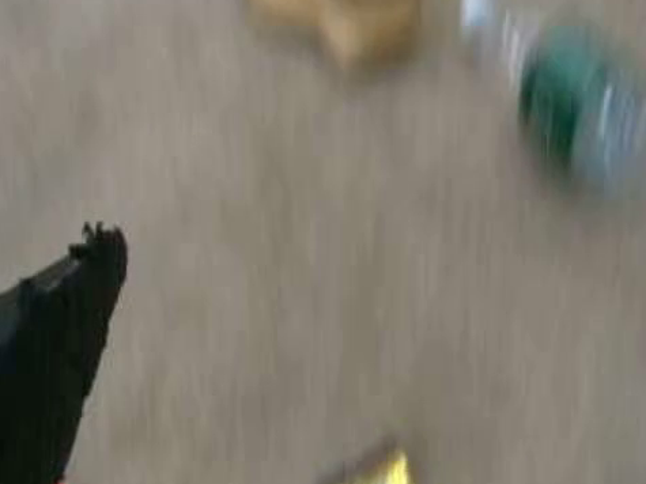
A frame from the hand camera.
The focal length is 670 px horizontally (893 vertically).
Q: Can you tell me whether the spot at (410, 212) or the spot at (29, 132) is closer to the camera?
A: the spot at (410, 212)
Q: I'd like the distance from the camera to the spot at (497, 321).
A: 42.8 cm
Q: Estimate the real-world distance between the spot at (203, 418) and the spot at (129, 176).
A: 19.0 cm
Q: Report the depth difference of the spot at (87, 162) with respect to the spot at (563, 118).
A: 12.8 cm
